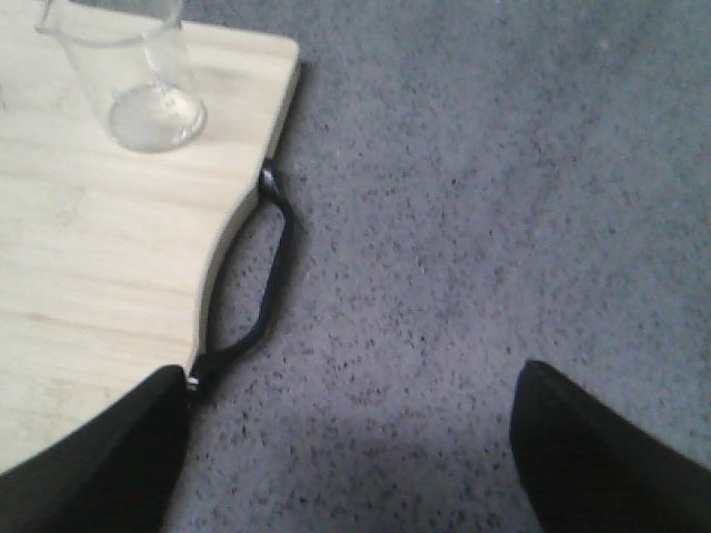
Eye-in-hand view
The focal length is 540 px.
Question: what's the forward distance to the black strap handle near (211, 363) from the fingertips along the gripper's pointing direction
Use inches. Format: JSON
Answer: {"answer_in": 2.8}

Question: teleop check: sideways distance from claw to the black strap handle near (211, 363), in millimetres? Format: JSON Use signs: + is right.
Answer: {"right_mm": -53}

